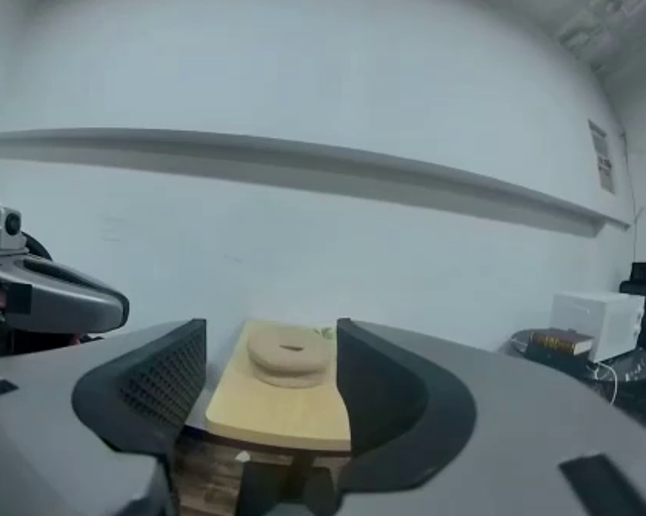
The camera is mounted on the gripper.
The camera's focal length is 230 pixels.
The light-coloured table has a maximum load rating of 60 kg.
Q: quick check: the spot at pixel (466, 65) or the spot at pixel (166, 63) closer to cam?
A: spot at pixel (166, 63)
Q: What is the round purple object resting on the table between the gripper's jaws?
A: The round object on the table is beige rather than purple.
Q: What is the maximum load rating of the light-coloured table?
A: The maximum load rating of the table is 60 kg.
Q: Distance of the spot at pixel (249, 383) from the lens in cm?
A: 54.6
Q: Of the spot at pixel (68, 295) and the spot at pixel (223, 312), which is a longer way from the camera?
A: spot at pixel (223, 312)
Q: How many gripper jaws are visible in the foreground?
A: Two gripper jaws are visible in the foreground.
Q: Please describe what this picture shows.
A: The picture shows a wide-angle view past two dark gripper jaws toward a small light-coloured table holding a rounded object, set against a plain pale wall with a long horizontal ledge, with a white appliance-like box and other items at the right.
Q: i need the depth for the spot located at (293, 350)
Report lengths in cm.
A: 63.7
